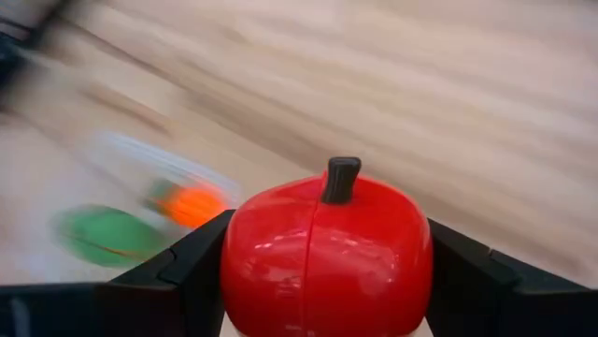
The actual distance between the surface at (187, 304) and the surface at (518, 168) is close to 27.9 cm.
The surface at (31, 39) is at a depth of 51.9 cm.
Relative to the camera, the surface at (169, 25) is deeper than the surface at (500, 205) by 20.6 cm.
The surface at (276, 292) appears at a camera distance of 6.6 cm.
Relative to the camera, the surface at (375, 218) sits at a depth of 7.3 cm.
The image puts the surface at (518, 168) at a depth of 24.9 cm.
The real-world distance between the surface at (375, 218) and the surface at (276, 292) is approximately 2.8 cm.
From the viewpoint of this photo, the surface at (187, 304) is 6.2 cm away.
